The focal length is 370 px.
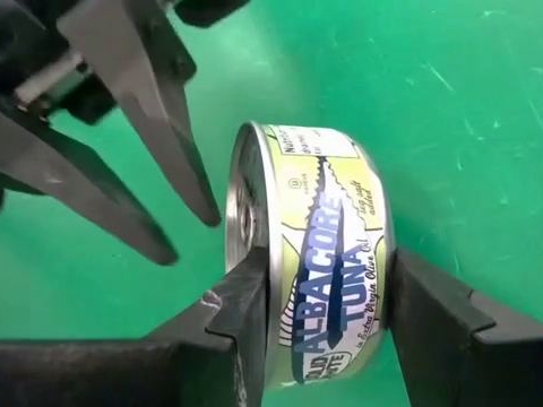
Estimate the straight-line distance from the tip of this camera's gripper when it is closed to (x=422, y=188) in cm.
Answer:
6.5

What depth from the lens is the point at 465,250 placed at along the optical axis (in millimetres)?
132

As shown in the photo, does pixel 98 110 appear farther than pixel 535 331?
Yes

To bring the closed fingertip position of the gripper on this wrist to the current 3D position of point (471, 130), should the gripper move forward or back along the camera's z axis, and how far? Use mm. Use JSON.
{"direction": "forward", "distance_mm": 38}

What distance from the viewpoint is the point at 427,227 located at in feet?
0.47

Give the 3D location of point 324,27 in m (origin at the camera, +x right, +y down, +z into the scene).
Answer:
(0.031, -0.102, 0.211)

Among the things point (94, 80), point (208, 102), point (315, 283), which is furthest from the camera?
point (208, 102)

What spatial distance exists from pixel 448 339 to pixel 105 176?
0.12 metres

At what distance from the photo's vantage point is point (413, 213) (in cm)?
14.8

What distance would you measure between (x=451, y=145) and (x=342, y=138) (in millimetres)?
67

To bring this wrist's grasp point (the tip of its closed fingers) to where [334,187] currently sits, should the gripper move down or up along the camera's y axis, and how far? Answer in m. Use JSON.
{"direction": "up", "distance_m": 0.022}

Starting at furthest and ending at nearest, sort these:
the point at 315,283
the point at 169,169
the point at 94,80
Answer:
the point at 94,80 > the point at 169,169 > the point at 315,283

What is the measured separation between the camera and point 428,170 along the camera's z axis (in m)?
0.15

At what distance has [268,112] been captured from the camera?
0.21m

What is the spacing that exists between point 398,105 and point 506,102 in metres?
0.04

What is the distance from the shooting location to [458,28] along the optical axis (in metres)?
0.16

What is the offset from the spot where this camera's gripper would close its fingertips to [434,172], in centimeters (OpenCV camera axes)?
(4.9, -3.1, 4.0)

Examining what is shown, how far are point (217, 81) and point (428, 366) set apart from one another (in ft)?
0.72

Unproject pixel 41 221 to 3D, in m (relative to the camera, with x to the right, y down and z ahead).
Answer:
(-0.183, 0.014, 0.307)

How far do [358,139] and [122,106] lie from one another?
0.337 feet

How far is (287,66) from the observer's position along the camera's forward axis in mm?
216

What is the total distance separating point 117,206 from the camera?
0.12 meters

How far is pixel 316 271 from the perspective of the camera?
8.7 centimetres

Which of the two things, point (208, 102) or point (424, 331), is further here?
point (208, 102)

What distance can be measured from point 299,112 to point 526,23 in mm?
111

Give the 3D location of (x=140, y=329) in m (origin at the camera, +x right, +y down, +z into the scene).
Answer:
(-0.071, 0.069, 0.208)

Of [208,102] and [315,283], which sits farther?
[208,102]
